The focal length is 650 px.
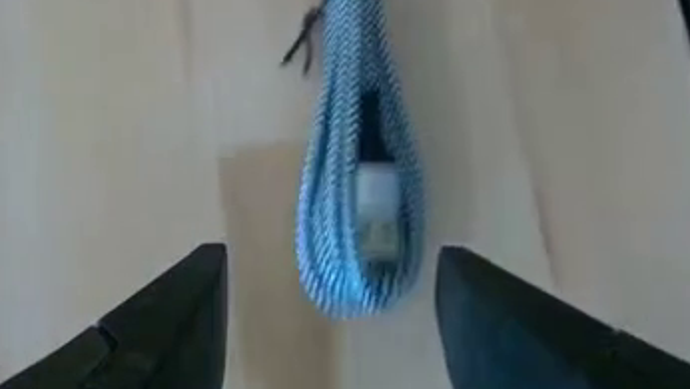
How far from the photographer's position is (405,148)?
0.586 ft

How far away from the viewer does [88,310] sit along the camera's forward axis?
6.71 inches

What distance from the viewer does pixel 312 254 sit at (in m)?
0.166

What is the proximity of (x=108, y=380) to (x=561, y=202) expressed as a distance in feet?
0.503

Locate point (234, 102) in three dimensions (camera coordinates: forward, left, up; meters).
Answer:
(0.185, 0.032, 0.027)

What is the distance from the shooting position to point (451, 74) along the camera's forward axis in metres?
0.193

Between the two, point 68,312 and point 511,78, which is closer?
point 68,312

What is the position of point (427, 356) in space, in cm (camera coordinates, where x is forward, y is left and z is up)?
(17.8, -2.1, -4.3)

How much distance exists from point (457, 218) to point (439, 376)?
0.140 ft

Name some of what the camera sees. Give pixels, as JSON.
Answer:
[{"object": "braided USB cable", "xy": [349, 106]}]

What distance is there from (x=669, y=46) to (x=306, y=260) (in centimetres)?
12.7

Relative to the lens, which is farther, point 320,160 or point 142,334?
point 320,160

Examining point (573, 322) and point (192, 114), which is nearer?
point (573, 322)

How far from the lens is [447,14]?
19.6 centimetres

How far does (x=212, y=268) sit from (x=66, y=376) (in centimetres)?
3.3

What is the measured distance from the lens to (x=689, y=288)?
188mm

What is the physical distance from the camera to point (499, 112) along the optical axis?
0.630 feet

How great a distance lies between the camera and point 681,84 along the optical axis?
19.9cm
